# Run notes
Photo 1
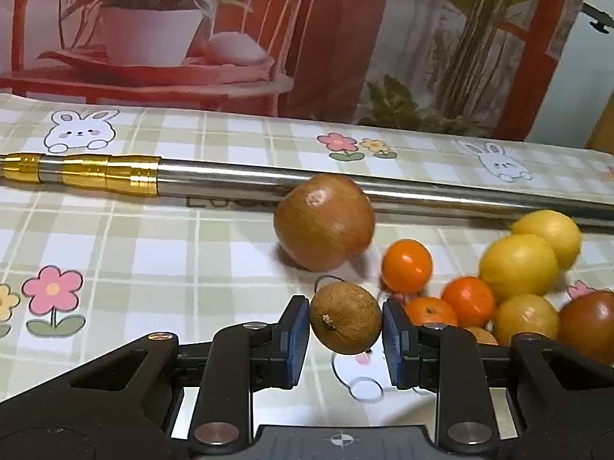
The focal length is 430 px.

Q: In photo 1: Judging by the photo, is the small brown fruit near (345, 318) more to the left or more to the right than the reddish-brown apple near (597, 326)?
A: left
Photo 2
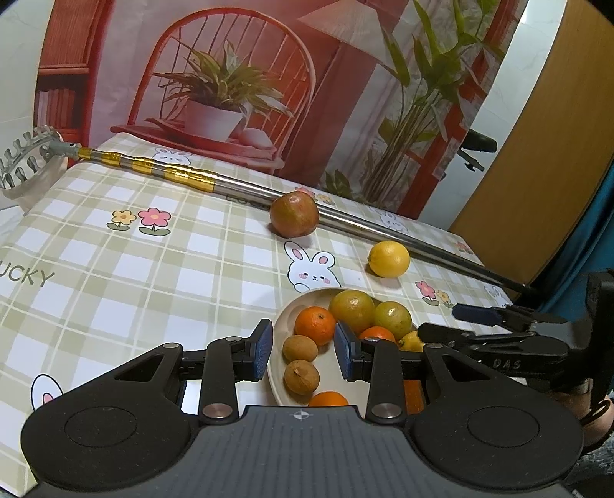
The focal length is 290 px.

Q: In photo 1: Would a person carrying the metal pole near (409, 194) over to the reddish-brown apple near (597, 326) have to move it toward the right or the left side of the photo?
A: right
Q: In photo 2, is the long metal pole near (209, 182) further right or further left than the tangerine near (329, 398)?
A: left
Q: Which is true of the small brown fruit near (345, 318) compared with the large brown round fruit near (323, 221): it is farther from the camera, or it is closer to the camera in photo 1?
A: closer
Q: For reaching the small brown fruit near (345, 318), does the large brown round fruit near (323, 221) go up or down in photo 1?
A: down
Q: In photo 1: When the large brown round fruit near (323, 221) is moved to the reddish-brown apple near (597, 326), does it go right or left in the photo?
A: right
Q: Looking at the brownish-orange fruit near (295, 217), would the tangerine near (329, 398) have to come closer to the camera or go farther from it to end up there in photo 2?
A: farther
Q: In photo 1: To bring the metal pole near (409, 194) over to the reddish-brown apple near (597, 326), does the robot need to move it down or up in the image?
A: down
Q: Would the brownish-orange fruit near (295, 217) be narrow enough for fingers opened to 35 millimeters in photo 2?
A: no
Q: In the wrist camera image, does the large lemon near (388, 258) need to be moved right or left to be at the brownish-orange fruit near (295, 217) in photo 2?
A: left
